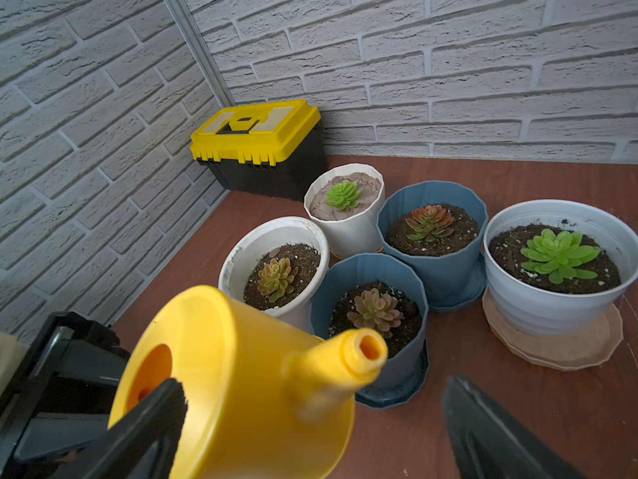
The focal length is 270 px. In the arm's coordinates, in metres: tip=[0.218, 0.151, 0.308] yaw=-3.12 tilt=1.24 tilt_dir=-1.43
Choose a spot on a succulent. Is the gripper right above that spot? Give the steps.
Succulent: pixel (559, 253)
Where the gripper would land: (408, 477)
Gap right in the image ~ 0.204 m
Gap up in the image ~ 0.162 m
Image right, in the arm's axes = (cos(yaw), sin(yaw)) = (cos(-3.12), sin(-3.12)) = (-1.000, -0.022)
Image up, in the arm's axes = (-sin(yaw), cos(yaw)) = (0.022, -1.000)
Move = gap right * image right + gap up * image up = 0.204 * (-1.000, -0.022) + 0.162 * (0.022, -1.000) = (-0.200, -0.166) m
Goal = tip + move = (0.218, 0.151) + (-0.200, -0.166) = (0.018, -0.015) m
Distance to move = sqrt((-0.200)**2 + (-0.166)**2) = 0.260 m
Lined up (within 0.02 m)? 0.260 >= 0.02, so no
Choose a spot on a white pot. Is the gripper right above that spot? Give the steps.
White pot: pixel (543, 311)
Where the gripper would land: (408, 477)
Gap right in the image ~ 0.173 m
Gap up in the image ~ 0.118 m
Image right, in the arm's axes = (cos(yaw), sin(yaw)) = (cos(-3.12), sin(-3.12)) = (-1.000, -0.022)
Image up, in the arm's axes = (-sin(yaw), cos(yaw)) = (0.022, -1.000)
Move = gap right * image right + gap up * image up = 0.173 * (-1.000, -0.022) + 0.118 * (0.022, -1.000) = (-0.170, -0.122) m
Goal = tip + move = (0.218, 0.151) + (-0.170, -0.122) = (0.048, 0.029) m
Distance to move = sqrt((-0.170)**2 + (-0.122)**2) = 0.209 m
Lined up (within 0.02 m)? 0.209 >= 0.02, so no
